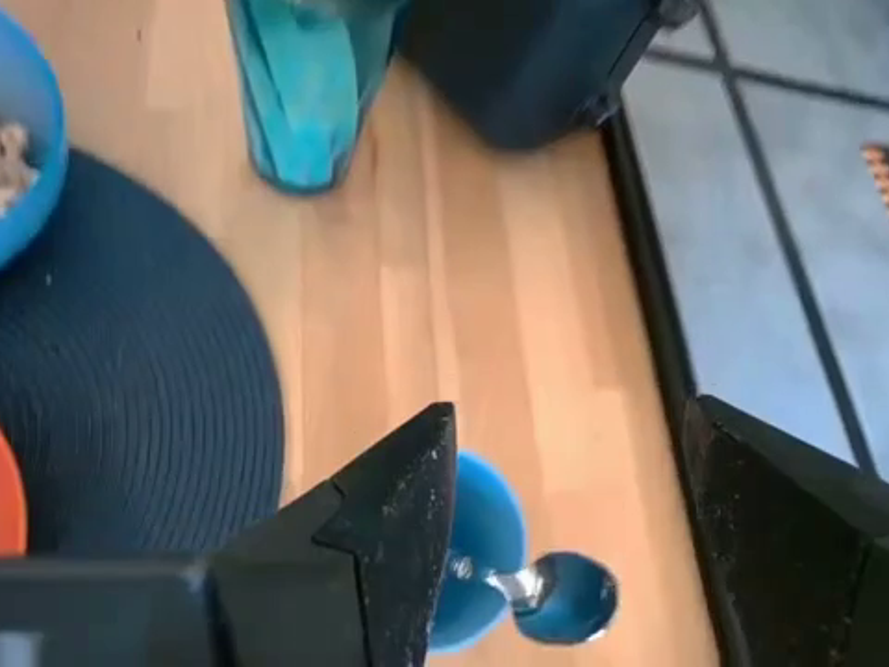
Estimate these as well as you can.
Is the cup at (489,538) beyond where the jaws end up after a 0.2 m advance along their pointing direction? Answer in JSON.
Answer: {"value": false}
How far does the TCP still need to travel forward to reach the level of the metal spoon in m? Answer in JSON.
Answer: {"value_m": 0.075}
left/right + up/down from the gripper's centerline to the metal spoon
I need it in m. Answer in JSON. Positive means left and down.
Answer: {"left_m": -0.011, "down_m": 0.112}
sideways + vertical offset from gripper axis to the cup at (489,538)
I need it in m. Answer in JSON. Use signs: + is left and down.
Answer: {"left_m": 0.016, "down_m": 0.121}
